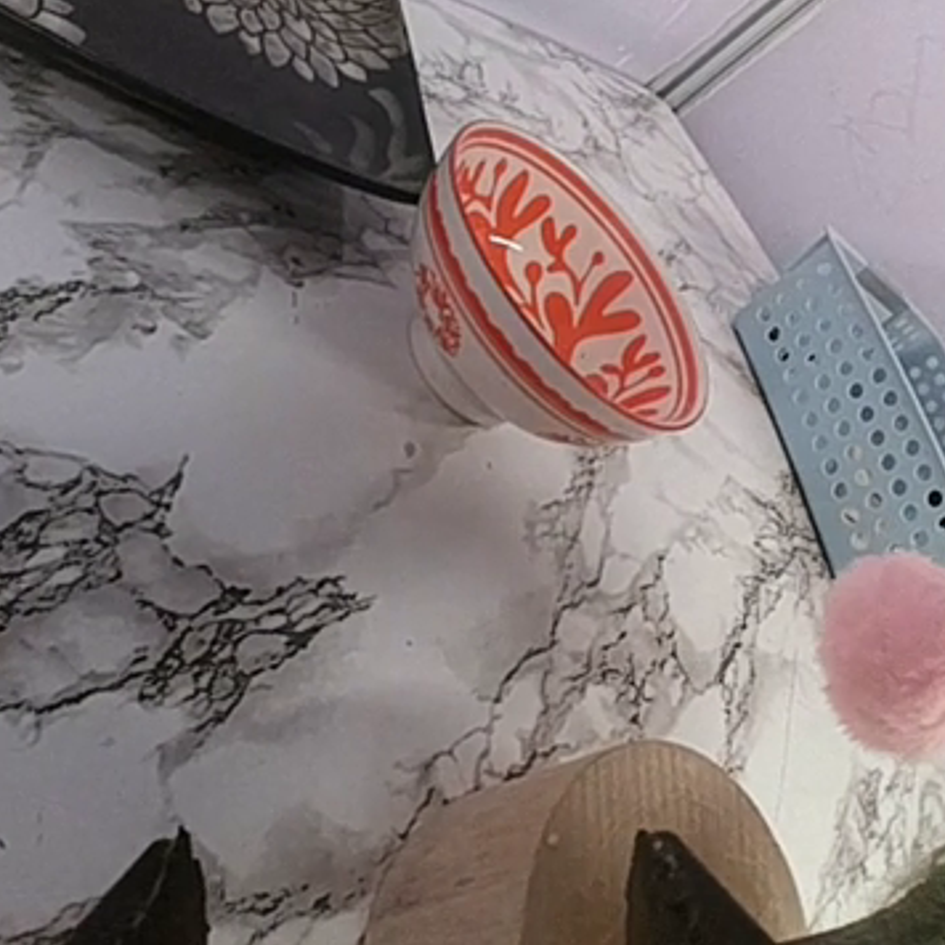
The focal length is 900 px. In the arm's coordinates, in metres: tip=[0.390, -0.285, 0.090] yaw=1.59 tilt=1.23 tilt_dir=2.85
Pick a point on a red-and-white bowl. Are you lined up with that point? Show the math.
Red-and-white bowl: at (593, 311)
Where the gripper would land if lowered straight down: (128, 923)
Error right in the image ≈ 0.126 m
Error up in the image ≈ 0.212 m
Image right, in the arm's axes = (cos(yaw), sin(yaw)) = (cos(1.59), sin(1.59)) = (-0.019, 1.000)
Image up, in the arm's axes = (-sin(yaw), cos(yaw)) = (-1.000, -0.019)
Move = error right · image right + error up · image up = 0.126 · (-0.019, 1.000) + 0.212 · (-1.000, -0.019) = (-0.214, 0.122) m
Goal = tip + move = (0.390, -0.285) + (-0.214, 0.122) = (0.176, -0.163) m
Distance to move = √((-0.214)² + 0.122²) = 0.246 m
Lined up (within 0.02 m)? 0.246 ≥ 0.02, so no
